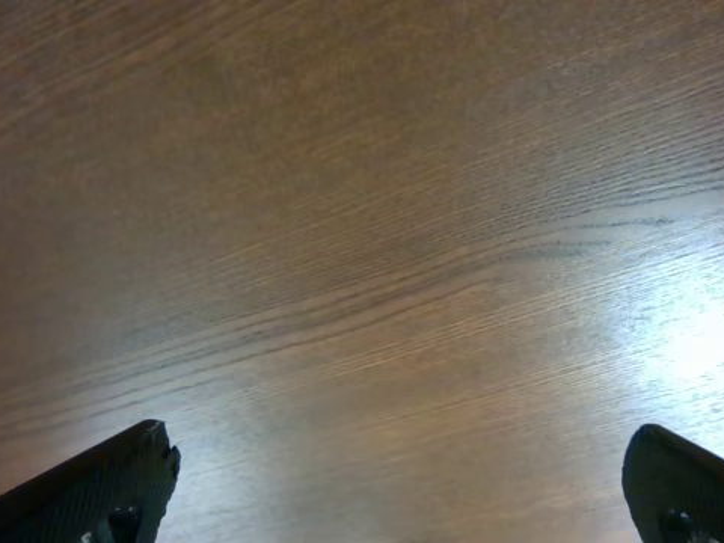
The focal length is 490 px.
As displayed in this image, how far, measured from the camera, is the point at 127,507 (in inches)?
3.26

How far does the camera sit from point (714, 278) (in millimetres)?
261

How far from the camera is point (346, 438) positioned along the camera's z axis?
13.12 inches

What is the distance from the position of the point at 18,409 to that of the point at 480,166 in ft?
1.145

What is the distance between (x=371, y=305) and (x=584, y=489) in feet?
0.665

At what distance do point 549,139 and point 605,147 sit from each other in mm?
29

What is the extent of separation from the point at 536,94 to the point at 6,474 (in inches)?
17.54

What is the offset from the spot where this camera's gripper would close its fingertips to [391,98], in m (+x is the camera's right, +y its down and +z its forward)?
(0.008, -0.122, 0.151)

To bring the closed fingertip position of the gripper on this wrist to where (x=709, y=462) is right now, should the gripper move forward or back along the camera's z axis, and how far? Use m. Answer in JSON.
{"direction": "back", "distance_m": 0.024}

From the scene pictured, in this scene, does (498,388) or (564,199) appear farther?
(498,388)

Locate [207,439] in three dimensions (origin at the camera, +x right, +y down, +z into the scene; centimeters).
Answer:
(-10.6, 11.6, 34.7)

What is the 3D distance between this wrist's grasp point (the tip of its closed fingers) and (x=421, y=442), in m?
0.249

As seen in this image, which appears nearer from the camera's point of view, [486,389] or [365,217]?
[365,217]

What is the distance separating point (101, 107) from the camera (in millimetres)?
265

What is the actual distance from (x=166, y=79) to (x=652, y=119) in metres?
0.247

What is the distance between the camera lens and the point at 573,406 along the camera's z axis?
0.997ft

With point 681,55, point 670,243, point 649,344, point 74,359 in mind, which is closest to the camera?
point 681,55

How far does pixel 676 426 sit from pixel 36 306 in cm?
41.4

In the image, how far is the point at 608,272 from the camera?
0.267 meters

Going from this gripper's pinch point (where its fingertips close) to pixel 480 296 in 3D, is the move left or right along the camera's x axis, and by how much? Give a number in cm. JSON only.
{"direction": "right", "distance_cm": 6.2}

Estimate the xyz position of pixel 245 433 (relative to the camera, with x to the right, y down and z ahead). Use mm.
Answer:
(-79, 111, 341)

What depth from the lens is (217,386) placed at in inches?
12.89

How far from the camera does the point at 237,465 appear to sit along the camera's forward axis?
35.3 cm

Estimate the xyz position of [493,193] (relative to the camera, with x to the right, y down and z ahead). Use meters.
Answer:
(0.071, -0.042, 0.258)

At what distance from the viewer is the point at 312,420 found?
0.330m

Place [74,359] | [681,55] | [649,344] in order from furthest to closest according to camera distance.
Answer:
[74,359] → [649,344] → [681,55]

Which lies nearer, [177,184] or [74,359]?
[177,184]
